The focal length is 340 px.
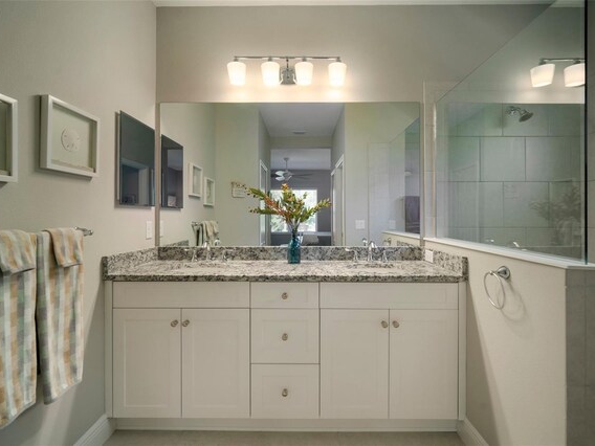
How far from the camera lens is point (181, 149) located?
7.64 ft

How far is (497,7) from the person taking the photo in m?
2.24

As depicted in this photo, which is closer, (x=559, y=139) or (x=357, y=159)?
(x=559, y=139)

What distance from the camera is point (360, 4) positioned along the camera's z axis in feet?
7.37

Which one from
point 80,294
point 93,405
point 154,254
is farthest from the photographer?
point 154,254

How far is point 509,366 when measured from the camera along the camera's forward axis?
1.41 metres

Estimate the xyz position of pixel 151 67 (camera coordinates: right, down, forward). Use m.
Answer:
(-0.95, -1.02, 2.25)

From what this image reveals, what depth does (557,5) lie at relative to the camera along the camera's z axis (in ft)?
4.70

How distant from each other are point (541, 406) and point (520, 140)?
119cm

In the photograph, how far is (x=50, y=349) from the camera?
48.5 inches

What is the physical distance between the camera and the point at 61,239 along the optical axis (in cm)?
129

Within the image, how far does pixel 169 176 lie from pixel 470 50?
2.19m

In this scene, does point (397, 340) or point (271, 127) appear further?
point (271, 127)

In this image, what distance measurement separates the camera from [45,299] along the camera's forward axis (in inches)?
47.6

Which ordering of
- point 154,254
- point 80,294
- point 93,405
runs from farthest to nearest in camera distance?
1. point 154,254
2. point 93,405
3. point 80,294

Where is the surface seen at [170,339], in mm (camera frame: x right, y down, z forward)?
(-647, 595, 1749)

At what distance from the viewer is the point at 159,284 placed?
5.76ft

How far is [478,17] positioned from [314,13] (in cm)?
109

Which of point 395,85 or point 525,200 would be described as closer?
point 525,200

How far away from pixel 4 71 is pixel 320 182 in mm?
1611

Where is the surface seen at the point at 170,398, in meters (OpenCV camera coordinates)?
(-0.65, 0.89, 1.75)

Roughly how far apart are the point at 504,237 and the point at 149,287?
5.89 feet

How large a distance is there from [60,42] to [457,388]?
242cm
